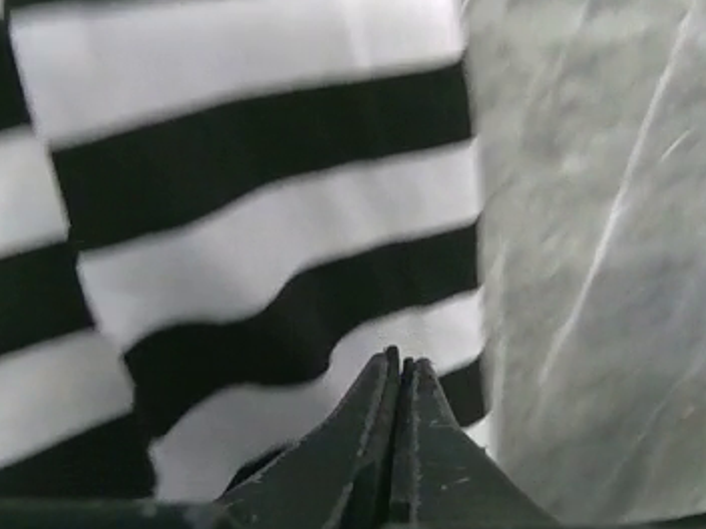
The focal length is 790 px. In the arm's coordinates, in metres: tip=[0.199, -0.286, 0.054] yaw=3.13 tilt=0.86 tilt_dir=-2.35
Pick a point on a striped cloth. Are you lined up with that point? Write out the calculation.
Striped cloth: at (137, 155)
Going straight down, the gripper lands at: (302, 316)
Offset right in the image ≈ -0.032 m
Offset up in the image ≈ 0.040 m
Image right, in the arm's axes = (cos(yaw), sin(yaw)) = (cos(3.13), sin(3.13)) = (-1.000, 0.012)
Image up, in the arm's axes = (-sin(yaw), cos(yaw)) = (-0.012, -1.000)
Move = offset right * image right + offset up * image up = -0.032 * (-1.000, 0.012) + 0.040 * (-0.012, -1.000) = (0.032, -0.040) m
New position = tip + move = (0.199, -0.286) + (0.032, -0.040) = (0.231, -0.326) m
Length of the move = sqrt(0.032^2 + (-0.040)^2) = 0.051 m
Lined up (within 0.02 m)? 0.051 >= 0.02, so no
